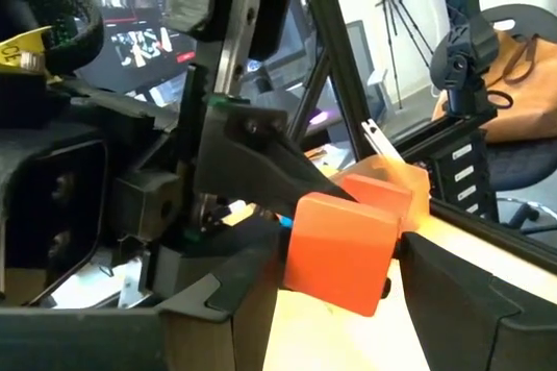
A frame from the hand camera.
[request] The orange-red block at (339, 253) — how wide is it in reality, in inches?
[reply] Looks like 1.2 inches.
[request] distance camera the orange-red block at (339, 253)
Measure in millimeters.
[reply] Close to 99 millimeters.
